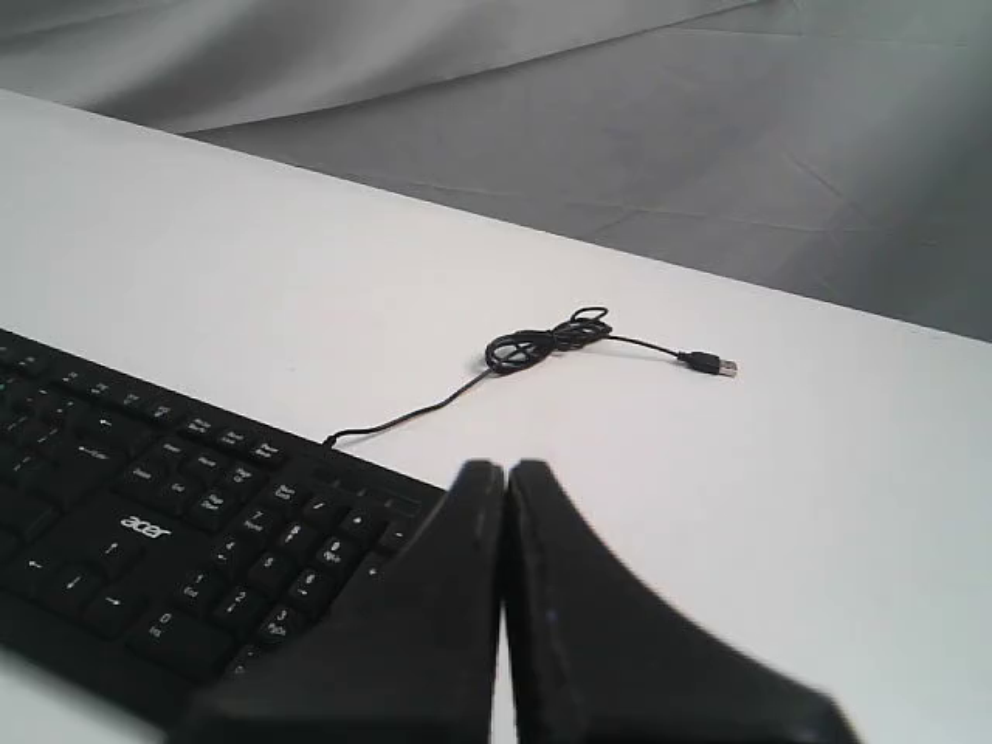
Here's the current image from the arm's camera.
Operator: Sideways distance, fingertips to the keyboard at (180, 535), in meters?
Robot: 0.129 m left
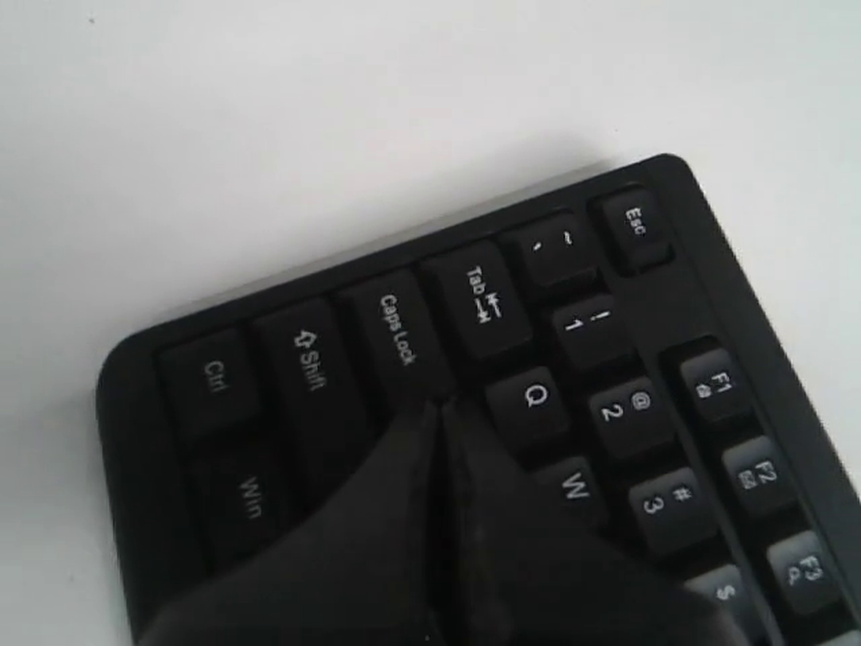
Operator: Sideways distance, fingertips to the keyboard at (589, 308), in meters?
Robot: 0.032 m right
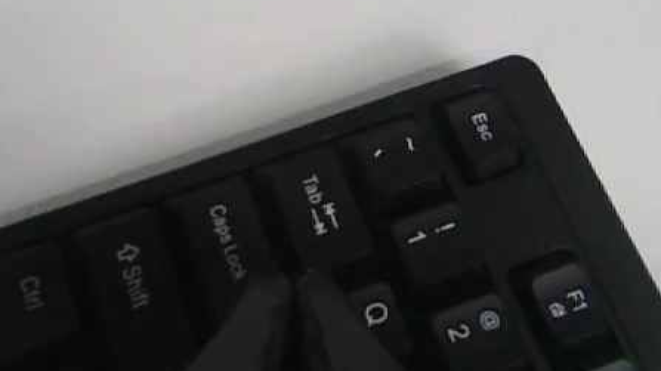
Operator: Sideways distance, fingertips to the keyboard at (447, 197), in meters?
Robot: 0.032 m right
